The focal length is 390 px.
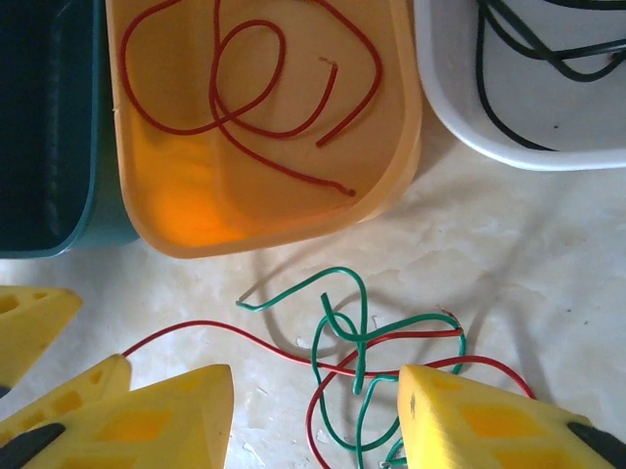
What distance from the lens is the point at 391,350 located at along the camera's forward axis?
20.9 centimetres

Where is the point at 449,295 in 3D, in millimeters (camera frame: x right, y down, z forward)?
(70, 29, 197)

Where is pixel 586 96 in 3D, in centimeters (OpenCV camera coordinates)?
(12.4, -6.5, 17.3)

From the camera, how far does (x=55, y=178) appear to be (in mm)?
339

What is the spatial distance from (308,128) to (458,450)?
0.660 feet

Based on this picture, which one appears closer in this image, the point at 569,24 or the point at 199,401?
the point at 199,401

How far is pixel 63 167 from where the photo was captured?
13.23 inches

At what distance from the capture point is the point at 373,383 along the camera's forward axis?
0.693ft

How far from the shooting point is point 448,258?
198mm

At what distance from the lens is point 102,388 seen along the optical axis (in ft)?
0.540

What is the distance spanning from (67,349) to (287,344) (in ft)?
0.725

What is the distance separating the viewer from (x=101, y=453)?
5.8 cm

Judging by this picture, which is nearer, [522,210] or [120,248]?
[522,210]

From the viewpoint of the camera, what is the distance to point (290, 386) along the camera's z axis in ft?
0.771

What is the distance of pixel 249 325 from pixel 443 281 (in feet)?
0.409

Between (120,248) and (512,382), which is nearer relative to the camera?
(512,382)

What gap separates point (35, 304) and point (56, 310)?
0.44 inches

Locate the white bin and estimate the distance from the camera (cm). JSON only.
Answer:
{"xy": [588, 106], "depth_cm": 17.2}
